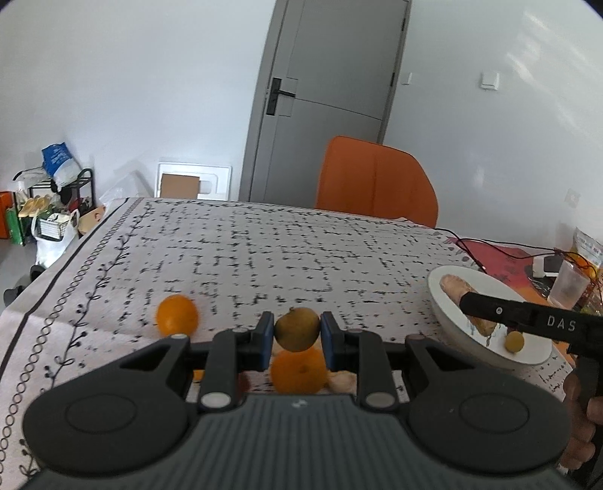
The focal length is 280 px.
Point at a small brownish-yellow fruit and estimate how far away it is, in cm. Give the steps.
Location: (296, 329)
Edges: (297, 307), (297, 351)
Apparent size = 351 - 307 = 44 px
Actual size: about 2.2 cm
Distance from the camera = focal length * actual size / apparent size = 280 * 2.2 / 44 = 14.0 cm
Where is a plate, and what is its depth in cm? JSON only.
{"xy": [490, 351], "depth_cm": 21.5}
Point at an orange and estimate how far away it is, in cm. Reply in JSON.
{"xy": [176, 315], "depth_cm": 20.7}
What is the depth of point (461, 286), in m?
0.206
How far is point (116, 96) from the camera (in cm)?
123.2
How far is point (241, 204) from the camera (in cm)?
52.5
